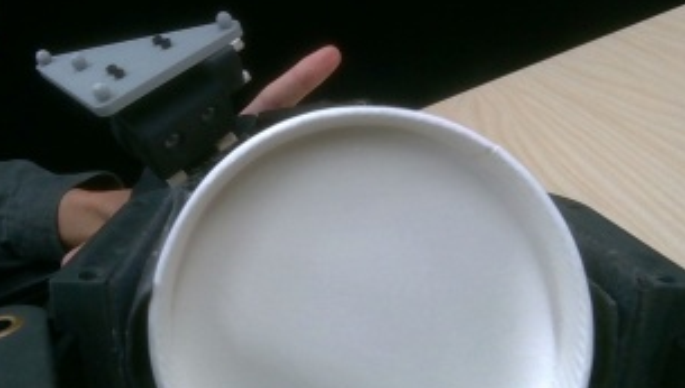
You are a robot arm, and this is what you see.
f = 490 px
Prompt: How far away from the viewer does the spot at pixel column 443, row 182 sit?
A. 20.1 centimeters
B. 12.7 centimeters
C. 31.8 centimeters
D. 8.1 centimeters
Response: D

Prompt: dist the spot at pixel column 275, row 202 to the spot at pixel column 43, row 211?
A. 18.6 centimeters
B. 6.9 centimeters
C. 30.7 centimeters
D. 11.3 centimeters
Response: C

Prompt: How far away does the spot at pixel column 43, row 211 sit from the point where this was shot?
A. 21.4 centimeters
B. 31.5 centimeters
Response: B

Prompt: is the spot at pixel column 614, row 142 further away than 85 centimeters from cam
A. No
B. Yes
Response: A

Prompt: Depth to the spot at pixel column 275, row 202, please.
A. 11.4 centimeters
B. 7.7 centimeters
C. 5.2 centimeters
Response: B

